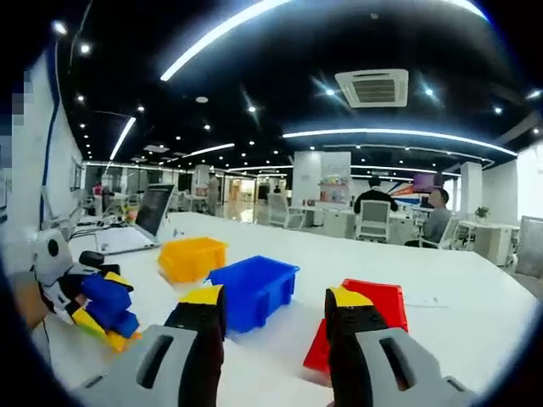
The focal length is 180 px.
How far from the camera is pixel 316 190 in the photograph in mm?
4685

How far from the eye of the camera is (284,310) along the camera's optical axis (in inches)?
12.04

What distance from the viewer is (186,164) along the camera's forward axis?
16.582 ft

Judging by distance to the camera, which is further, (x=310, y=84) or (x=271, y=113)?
(x=271, y=113)

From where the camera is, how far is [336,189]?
12.642 feet

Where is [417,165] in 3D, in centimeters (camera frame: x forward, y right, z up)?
(423.3, 447.2, 124.6)

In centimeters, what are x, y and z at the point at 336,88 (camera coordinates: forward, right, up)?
(224.6, 95.8, 182.5)

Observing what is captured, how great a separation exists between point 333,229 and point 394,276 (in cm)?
273.4

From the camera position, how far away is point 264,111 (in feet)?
10.65

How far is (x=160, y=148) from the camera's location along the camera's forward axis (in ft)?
14.61

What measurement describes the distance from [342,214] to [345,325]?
3.14 metres

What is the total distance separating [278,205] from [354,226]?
1.40m

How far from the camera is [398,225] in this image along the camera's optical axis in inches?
91.39

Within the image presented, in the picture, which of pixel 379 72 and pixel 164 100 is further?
pixel 164 100

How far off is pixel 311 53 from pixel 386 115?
2030 mm

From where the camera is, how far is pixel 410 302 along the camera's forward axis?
0.28 metres

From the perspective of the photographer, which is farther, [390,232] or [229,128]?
[229,128]
